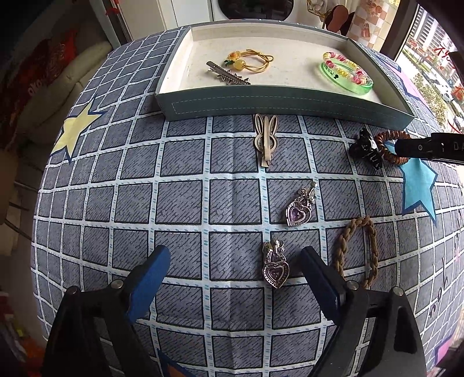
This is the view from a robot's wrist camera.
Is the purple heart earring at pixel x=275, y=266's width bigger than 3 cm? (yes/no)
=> no
